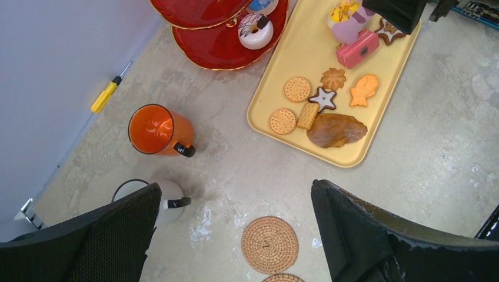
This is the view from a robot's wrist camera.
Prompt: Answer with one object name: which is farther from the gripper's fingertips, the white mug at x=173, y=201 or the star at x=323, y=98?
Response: The star.

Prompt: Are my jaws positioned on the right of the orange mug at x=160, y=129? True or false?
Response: True.

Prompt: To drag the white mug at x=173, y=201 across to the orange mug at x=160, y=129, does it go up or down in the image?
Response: Up.

